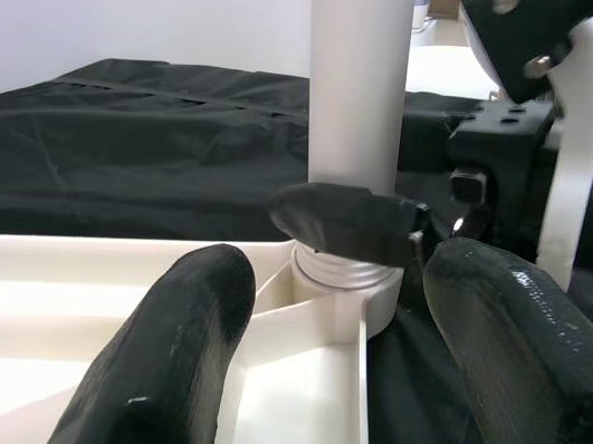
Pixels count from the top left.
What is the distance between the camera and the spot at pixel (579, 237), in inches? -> About 5.1 inches
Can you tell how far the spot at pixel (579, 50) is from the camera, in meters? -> About 0.115 meters
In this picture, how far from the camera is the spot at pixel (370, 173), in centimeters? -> About 17.3 centimeters
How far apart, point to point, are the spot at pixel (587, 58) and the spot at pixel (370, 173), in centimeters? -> About 7.7 centimeters
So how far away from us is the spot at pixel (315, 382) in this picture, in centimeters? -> About 18.5 centimeters
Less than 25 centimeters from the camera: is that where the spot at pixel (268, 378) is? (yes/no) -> Yes
